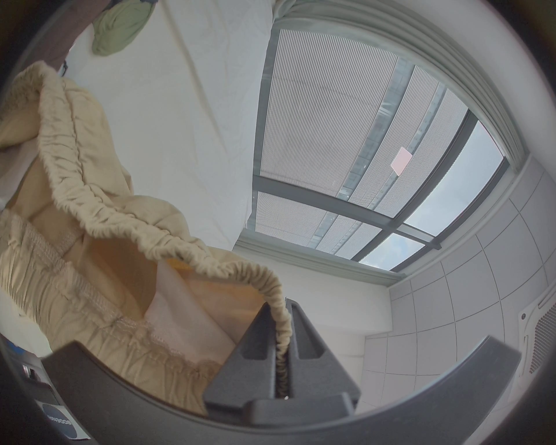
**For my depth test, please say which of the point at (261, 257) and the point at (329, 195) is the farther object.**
The point at (261, 257)

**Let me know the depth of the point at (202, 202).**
63.5 centimetres

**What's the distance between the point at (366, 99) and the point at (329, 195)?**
91.2 centimetres

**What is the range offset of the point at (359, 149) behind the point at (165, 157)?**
67.5 centimetres

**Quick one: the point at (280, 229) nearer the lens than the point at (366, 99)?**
No

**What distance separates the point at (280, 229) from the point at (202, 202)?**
130.6 centimetres

